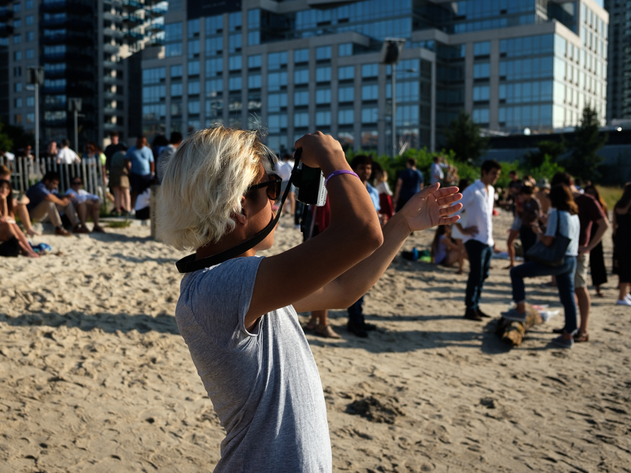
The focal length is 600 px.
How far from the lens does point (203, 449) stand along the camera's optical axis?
395 centimetres

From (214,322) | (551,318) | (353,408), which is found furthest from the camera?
(551,318)

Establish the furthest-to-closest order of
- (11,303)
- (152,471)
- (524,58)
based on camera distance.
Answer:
1. (524,58)
2. (11,303)
3. (152,471)

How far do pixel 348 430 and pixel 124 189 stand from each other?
10.6 meters

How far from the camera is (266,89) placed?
239ft

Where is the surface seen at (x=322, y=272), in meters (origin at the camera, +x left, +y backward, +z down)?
(-0.02, -1.38, 0.08)

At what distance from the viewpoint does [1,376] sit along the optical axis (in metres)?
4.84

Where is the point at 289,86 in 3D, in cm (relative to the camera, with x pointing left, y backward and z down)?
(315, -7133, -1791)

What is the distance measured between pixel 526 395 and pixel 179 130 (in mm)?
76355

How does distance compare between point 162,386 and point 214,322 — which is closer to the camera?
point 214,322

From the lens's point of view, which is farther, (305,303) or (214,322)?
(305,303)

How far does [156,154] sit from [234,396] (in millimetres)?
10679

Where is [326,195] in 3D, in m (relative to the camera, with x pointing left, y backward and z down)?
(-0.03, -1.57, -0.11)

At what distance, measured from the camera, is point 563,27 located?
6561 centimetres

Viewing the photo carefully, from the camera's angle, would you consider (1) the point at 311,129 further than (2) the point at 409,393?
Yes

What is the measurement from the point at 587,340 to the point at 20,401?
19.6 feet

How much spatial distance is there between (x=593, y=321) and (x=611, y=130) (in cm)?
4369

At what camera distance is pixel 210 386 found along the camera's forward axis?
159 cm

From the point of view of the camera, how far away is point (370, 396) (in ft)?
16.1

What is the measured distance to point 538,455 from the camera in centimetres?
408

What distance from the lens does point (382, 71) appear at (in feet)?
215

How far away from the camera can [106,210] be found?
13.5 meters

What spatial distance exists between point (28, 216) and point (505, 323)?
7741 mm
